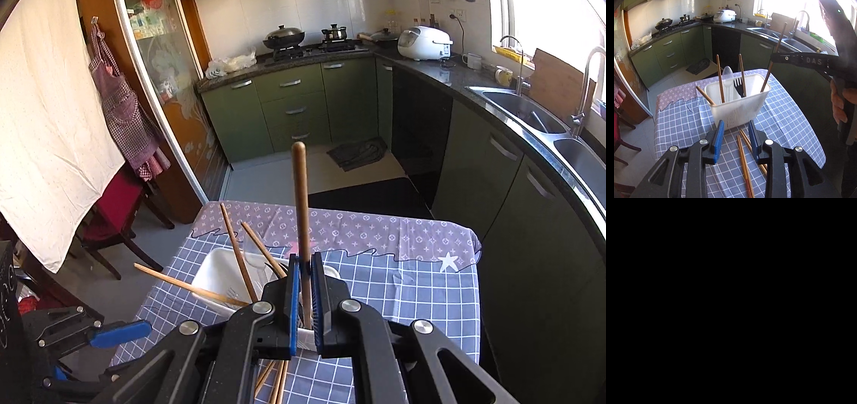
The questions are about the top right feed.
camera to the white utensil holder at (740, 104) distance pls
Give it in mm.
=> 209
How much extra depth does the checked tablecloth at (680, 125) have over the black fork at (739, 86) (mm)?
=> 51
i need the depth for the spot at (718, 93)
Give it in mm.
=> 238
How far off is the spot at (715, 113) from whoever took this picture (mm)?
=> 203
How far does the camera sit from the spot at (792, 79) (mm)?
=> 756
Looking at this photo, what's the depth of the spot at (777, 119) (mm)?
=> 345
